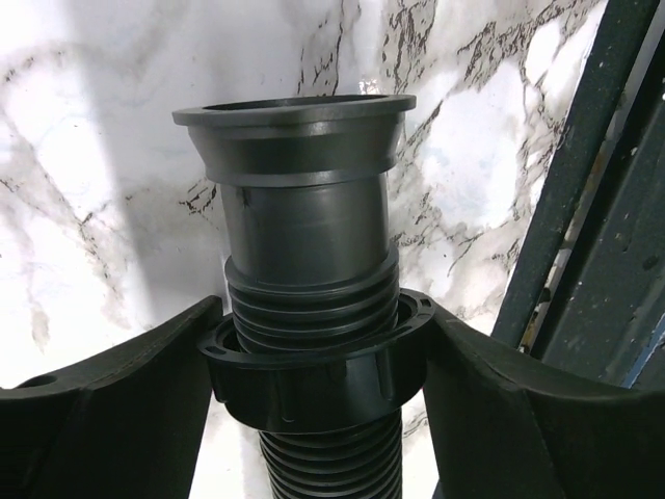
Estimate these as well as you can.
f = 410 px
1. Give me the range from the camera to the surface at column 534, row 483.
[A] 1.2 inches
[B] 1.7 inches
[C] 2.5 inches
C
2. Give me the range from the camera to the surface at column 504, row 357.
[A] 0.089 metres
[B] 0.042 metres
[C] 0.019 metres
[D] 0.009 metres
A
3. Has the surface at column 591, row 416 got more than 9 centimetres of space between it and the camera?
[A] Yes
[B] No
B
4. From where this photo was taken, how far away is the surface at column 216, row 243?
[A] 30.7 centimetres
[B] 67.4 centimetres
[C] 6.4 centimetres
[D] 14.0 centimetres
D
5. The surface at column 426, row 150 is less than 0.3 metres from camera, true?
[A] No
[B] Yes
B
